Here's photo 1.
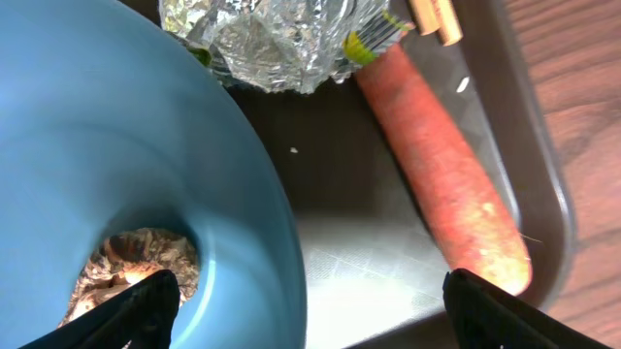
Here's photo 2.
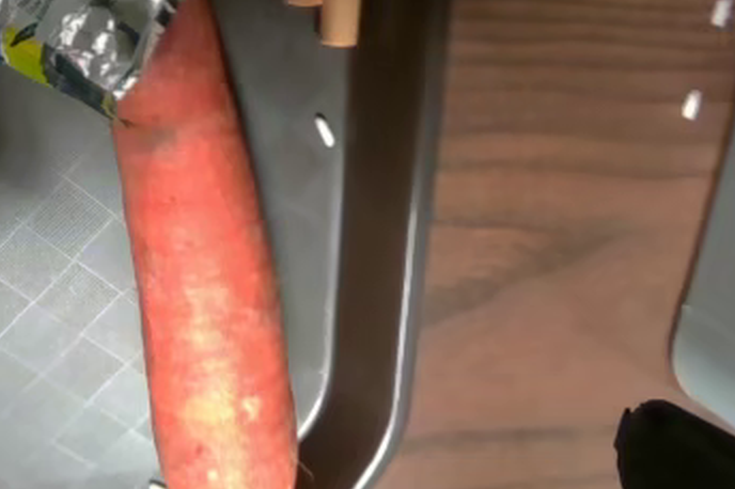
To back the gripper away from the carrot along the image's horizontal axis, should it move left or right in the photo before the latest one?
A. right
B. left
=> B
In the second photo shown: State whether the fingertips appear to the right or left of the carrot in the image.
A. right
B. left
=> A
